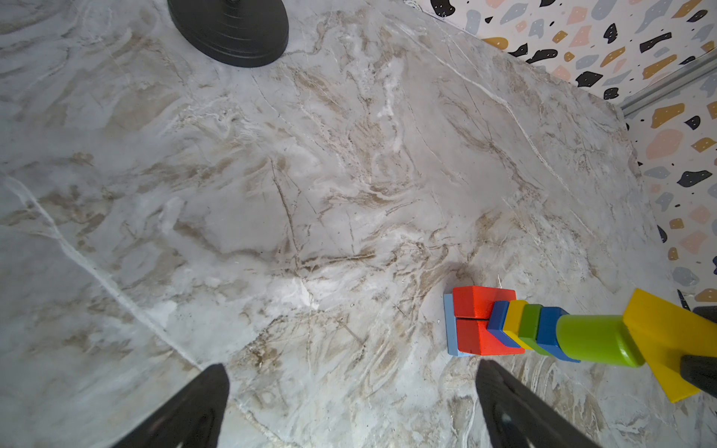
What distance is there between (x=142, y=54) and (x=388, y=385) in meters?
0.366

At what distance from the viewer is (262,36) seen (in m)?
0.264

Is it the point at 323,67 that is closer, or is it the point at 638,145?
the point at 323,67

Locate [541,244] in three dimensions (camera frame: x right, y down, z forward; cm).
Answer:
(28.0, 1.4, 37.7)

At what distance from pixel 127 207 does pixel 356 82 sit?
0.876ft

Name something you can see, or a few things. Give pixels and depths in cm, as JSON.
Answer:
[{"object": "green cylinder", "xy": [594, 341], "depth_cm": 17.0}]

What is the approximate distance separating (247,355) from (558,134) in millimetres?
595

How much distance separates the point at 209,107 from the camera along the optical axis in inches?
9.47

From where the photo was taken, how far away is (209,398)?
8.3 cm

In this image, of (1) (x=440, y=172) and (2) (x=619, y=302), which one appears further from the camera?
(2) (x=619, y=302)

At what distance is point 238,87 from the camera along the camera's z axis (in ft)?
0.839

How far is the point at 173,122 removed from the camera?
0.226 m

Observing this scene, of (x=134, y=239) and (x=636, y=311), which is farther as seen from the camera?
(x=134, y=239)

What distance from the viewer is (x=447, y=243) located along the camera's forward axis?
31.0 cm

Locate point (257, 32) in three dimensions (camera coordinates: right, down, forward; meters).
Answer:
(-0.101, -0.197, 0.262)

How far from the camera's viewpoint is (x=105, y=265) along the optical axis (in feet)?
0.611

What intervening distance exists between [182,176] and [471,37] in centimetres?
49.2

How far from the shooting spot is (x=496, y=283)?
32.6 centimetres
